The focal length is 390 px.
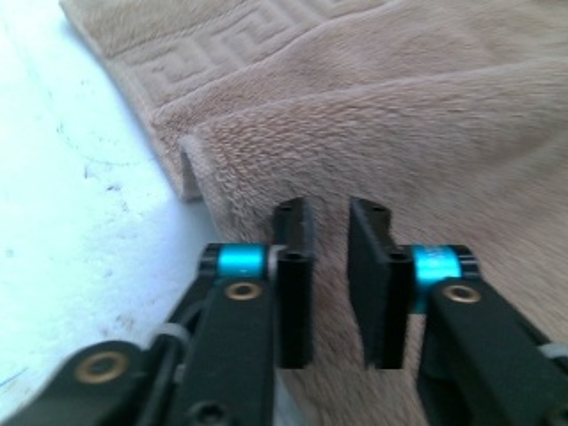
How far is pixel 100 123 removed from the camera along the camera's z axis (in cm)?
16.8

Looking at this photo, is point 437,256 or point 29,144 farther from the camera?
point 29,144

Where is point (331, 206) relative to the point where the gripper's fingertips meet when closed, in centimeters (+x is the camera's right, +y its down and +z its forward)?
(0.3, -0.9, 0.9)

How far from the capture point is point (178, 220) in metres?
0.14

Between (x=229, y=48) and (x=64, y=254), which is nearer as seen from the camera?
(x=64, y=254)

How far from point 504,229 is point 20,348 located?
0.16m

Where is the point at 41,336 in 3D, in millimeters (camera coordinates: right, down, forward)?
(-76, 39, 122)

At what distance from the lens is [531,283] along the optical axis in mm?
109

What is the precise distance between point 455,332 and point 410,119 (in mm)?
88

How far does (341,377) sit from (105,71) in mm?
174

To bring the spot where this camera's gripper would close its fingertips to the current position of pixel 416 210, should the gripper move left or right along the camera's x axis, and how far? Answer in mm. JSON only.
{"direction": "right", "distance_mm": 33}

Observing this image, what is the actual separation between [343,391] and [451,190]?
7.9 centimetres

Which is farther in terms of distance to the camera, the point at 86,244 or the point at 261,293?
the point at 86,244

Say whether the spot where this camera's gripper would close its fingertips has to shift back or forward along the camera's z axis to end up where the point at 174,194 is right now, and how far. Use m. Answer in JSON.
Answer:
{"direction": "forward", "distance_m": 0.035}

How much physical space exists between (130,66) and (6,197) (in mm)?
82

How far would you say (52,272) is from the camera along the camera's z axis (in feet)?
0.43

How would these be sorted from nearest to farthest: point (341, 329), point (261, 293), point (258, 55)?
point (261, 293) < point (341, 329) < point (258, 55)

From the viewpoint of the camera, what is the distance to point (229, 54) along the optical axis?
0.19m

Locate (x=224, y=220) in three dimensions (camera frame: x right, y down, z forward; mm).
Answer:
(-17, 2, 110)

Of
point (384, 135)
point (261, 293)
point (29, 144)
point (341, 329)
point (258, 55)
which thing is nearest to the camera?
point (261, 293)

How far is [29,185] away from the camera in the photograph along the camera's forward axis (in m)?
0.15

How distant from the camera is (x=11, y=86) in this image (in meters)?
0.18

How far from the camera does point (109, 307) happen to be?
126 millimetres

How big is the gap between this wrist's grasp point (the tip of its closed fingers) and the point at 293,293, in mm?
38

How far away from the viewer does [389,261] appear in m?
0.08

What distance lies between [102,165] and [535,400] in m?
0.16

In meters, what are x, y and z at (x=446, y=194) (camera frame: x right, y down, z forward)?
(0.057, -0.006, 0.133)
